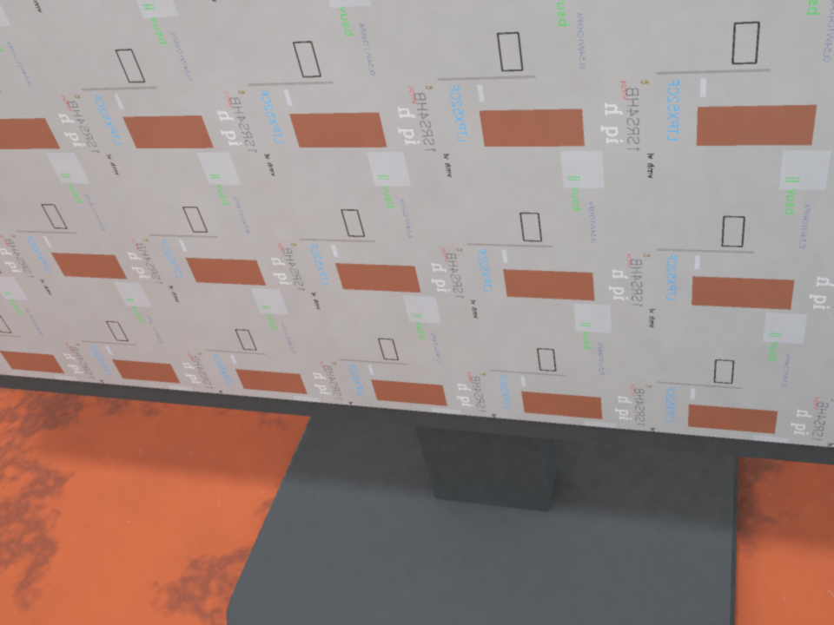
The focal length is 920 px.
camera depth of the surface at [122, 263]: 367 mm
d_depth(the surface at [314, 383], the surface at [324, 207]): 71 mm
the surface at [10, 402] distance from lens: 565 mm
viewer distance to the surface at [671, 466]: 433 mm
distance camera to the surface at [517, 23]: 252 mm
